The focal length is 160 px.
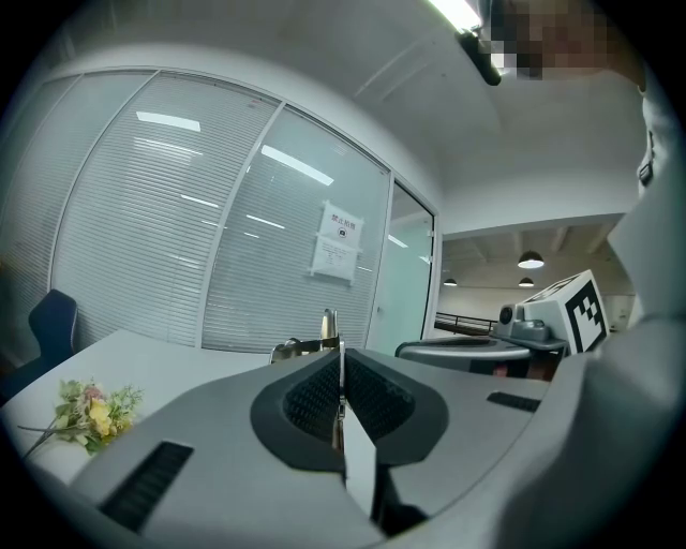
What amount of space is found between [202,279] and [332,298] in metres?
0.75

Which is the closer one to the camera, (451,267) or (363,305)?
(363,305)

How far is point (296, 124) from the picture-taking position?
2.891 ft

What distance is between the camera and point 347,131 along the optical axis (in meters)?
1.11

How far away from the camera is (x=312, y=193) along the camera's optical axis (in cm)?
96.3

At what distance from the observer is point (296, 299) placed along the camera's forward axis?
0.91m

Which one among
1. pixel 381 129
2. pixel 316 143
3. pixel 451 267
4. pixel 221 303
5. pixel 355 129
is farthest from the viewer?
pixel 451 267

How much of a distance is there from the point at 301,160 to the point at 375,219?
2.321 ft

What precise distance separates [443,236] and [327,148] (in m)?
1.81

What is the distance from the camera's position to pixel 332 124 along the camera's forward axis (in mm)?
1005

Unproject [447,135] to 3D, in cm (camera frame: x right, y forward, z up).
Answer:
(146.3, 158.9, 188.6)

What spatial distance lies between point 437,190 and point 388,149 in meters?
1.03

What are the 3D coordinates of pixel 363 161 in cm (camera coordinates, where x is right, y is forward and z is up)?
(19.3, 121.4, 94.5)

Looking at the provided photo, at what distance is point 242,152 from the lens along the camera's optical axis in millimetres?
713

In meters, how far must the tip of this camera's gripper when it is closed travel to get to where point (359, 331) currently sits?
1.14

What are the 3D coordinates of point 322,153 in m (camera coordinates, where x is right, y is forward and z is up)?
(-0.135, 0.997, 0.843)

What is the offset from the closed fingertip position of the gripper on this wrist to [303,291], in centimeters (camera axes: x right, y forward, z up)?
(-22.8, 82.7, -5.7)

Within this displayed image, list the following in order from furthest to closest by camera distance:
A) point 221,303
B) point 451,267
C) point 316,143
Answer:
point 451,267, point 316,143, point 221,303

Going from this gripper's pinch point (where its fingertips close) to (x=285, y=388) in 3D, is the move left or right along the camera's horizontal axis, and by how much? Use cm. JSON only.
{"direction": "left", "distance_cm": 3.0}

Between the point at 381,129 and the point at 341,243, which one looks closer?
the point at 341,243

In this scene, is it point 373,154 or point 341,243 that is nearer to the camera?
point 341,243

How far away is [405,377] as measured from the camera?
0.200 ft

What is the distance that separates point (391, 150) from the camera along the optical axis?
4.631 feet

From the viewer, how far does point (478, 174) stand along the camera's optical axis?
1.57m

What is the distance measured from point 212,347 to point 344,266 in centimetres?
90.1

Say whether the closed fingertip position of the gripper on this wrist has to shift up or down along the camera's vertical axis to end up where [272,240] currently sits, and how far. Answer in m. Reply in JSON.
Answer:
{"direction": "up", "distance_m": 0.227}

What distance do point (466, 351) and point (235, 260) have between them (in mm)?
900
